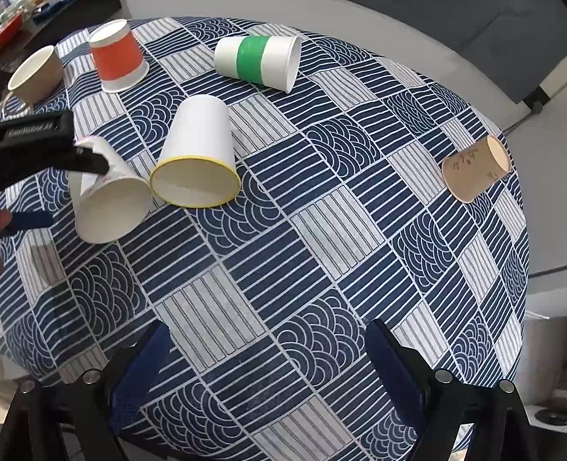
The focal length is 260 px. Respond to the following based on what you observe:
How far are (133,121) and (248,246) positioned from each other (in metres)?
0.210

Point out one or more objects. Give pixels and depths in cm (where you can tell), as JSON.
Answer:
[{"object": "tan cup", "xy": [475, 170], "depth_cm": 24.7}, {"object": "yellow-rim cup", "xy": [198, 158], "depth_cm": 17.3}, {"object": "desk", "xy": [307, 225], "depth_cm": 24.7}, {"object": "orange cup", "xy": [118, 57], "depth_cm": 22.0}, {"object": "green-band cup", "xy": [256, 63]}, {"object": "brown cup", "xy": [35, 75]}]

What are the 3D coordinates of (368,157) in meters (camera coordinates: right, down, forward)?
(0.099, -0.086, 0.281)

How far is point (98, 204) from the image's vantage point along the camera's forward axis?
162 millimetres

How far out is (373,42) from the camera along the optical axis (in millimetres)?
351

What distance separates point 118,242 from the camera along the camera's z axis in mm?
215

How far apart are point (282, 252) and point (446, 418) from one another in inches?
7.79

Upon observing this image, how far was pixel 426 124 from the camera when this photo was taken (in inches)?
12.77

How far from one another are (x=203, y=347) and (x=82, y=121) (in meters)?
0.321

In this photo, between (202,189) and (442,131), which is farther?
(442,131)

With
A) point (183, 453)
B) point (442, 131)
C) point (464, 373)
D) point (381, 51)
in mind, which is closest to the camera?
point (183, 453)

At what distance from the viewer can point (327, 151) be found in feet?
0.908

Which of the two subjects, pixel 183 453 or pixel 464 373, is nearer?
pixel 183 453

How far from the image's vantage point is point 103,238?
183 millimetres

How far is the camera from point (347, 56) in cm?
34.1

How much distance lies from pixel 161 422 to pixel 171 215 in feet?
0.664

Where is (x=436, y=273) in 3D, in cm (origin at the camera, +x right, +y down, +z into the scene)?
(17.8, 4.5, 25.8)

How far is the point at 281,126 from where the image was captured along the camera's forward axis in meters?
0.277
